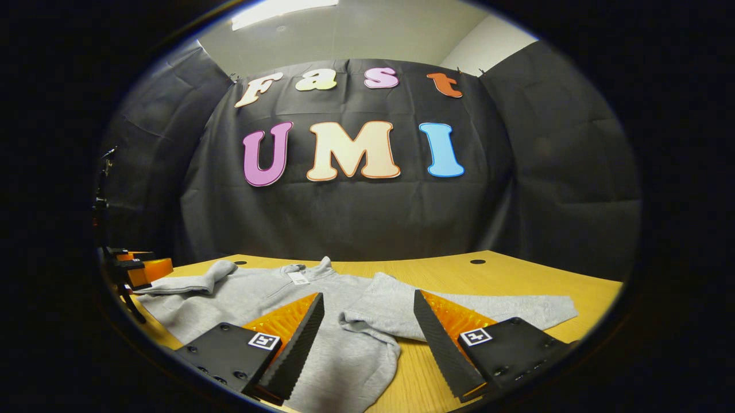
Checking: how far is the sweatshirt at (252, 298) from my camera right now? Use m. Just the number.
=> 0.279
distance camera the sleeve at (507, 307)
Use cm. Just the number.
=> 20.7
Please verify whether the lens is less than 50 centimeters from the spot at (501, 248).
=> no
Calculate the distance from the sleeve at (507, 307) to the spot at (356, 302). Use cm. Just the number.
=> 28.5
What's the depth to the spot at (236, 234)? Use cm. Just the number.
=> 70.3
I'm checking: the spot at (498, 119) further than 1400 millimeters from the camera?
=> no
